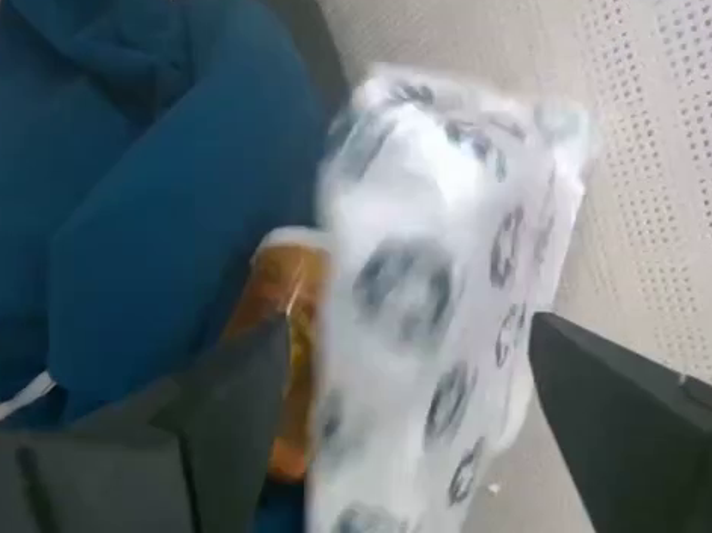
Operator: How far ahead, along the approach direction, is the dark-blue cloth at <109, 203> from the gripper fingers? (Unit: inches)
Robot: 1.1
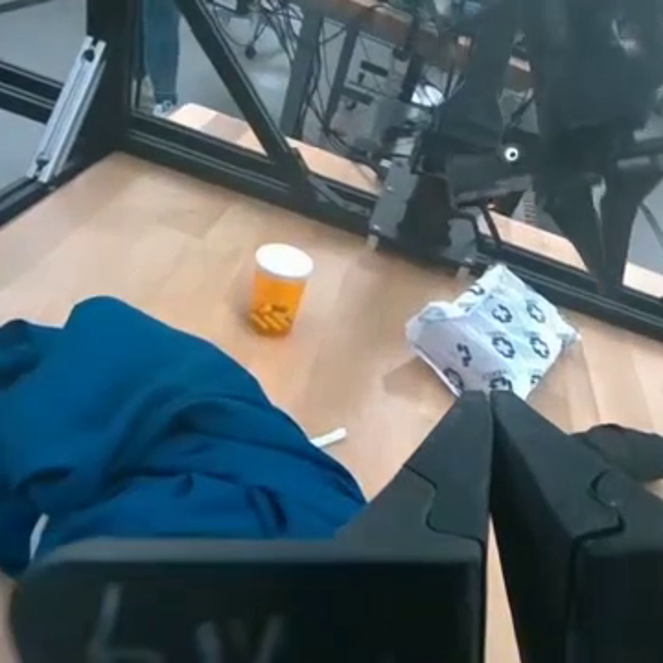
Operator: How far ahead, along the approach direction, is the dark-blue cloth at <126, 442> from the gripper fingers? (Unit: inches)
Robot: 6.1
